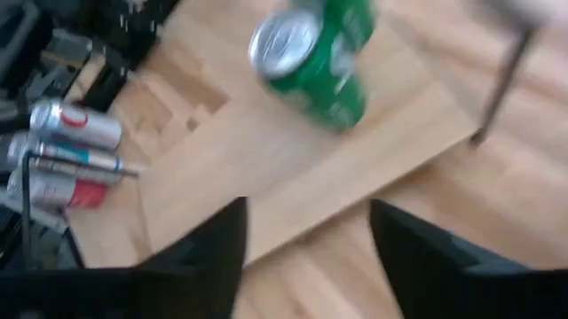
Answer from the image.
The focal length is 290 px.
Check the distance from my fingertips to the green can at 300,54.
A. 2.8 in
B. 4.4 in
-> B
